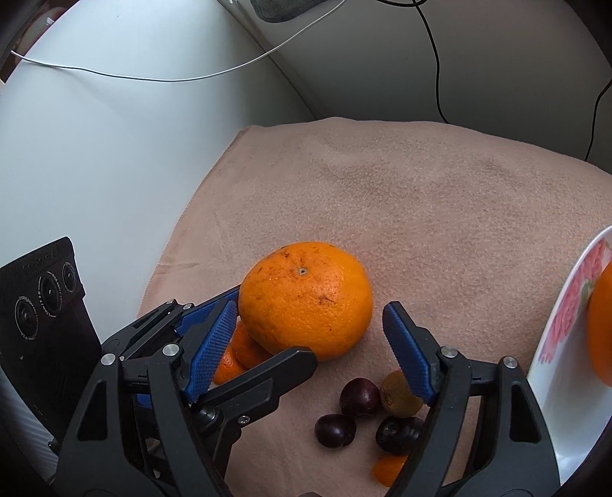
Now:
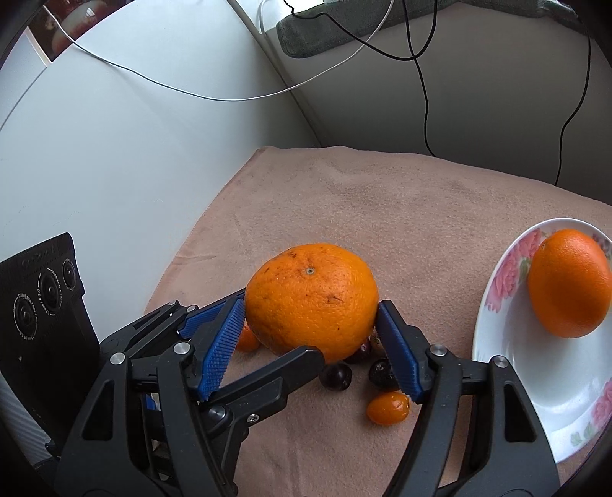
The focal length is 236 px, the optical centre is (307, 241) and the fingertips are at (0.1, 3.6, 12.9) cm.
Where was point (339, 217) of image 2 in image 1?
[337, 213]
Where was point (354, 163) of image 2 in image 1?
[353, 137]
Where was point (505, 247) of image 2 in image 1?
[558, 258]
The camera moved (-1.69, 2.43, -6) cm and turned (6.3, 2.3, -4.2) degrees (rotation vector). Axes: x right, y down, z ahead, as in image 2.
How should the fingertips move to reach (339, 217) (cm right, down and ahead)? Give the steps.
Match in image 1: (337, 213)
Lens distortion: small
Corrected for the turn = (337, 213) rotated by (-6.3, -2.3, 4.2) degrees = (328, 241)
Parallax in y = 241 − 217 = 24 px
Pixels from centre = 241 − 241 = 0 px
Depth = (focal length × move down − pixels from centre × move ahead) / parallax = (236 × 2.43 − 0 × (-6)) / 24 = (573.48 − 0) / 24 = 573.48 / 24 = 23.9 cm
Right of the camera = (x − centre x) × depth / focal length = (339 − 307) × 23.9 / 236 = 3.2 cm
Down from the camera = (y − centre y) × depth / focal length = (217 − 241) × 23.9 / 236 = -2.4 cm
Offset = (right, down, depth) − fingertips = (3.2, -2.4, 23.9) − (0.1, 3.6, 12.9) = (3.1, -6.0, 11.0) cm
Is that point where the fingertips would close? no
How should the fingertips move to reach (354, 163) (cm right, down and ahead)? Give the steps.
Match in image 1: (353, 137)
Lens distortion: small
Corrected for the turn = (353, 137) rotated by (-6.3, -2.3, 4.2) degrees = (348, 170)
Parallax in y = 170 − 163 = 7 px, too small to triangulate
Depth by eye ≈ 27.3 cm
Right of the camera ≈ 5.8 cm
Down from the camera ≈ -9.5 cm
Offset = (right, down, depth) − fingertips = (5.8, -9.5, 27.3) − (0.1, 3.6, 12.9) = (5.7, -13.1, 14.4) cm
Is that point where the fingertips would close? no
